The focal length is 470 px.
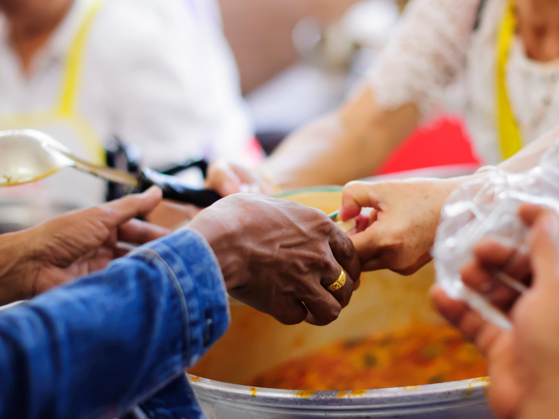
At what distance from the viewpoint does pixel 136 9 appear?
1396 millimetres

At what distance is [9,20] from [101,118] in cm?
39

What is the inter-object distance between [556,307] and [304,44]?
266 centimetres

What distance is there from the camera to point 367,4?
2704 millimetres

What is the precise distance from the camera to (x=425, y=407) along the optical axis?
405mm

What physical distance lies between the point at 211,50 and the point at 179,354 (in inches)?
52.9

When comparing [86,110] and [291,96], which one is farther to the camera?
[291,96]

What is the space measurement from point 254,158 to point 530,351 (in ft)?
4.30

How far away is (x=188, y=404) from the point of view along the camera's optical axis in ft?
1.42

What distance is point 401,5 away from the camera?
7.90ft

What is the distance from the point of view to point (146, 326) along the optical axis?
37 centimetres

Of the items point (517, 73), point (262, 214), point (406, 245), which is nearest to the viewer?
point (262, 214)

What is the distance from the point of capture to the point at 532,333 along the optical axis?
27 cm

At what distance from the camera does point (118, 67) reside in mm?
1311

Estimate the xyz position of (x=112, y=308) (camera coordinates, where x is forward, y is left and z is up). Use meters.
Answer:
(0.36, 0.12, -0.07)

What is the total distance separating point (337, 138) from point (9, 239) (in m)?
0.70

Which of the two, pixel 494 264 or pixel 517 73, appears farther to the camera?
pixel 517 73

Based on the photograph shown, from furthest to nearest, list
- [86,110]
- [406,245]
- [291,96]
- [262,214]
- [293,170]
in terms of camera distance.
[291,96], [86,110], [293,170], [406,245], [262,214]

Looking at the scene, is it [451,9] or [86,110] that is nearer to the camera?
[451,9]

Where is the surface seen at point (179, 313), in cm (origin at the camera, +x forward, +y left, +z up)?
(39, 8, -9)

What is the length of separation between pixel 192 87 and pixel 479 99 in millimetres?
801

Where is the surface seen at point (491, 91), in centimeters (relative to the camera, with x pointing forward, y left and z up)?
(92, -43, 24)

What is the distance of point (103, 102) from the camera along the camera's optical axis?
1.32 metres
